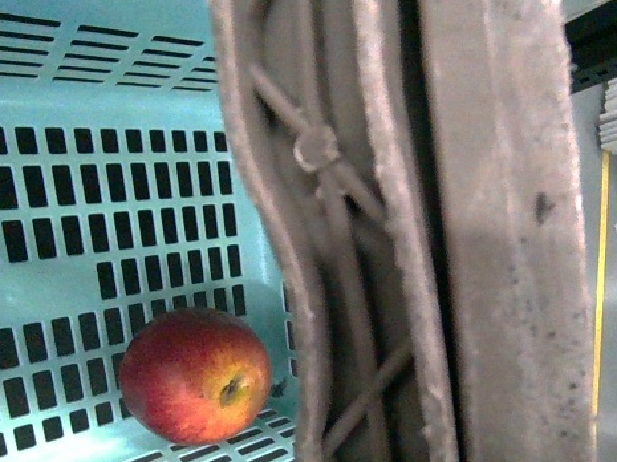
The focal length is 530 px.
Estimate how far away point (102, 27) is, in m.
0.203
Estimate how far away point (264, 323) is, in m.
0.351
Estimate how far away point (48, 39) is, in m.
0.205
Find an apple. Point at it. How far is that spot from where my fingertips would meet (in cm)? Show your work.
Where the fingertips would meet: at (413, 417), depth ≈ 10.2 cm
Apple: at (197, 375), depth ≈ 24.9 cm
Forward = object depth − fingertip depth = 24.9 − 10.2 = 14.7 cm
Right of the fingertips ≈ -8.9 cm
Down from the fingertips ≈ 1.1 cm
Total distance = √(forward² + right² + down²) = √(14.7² + (-8.9)² + 1.1²) = 17.2 cm
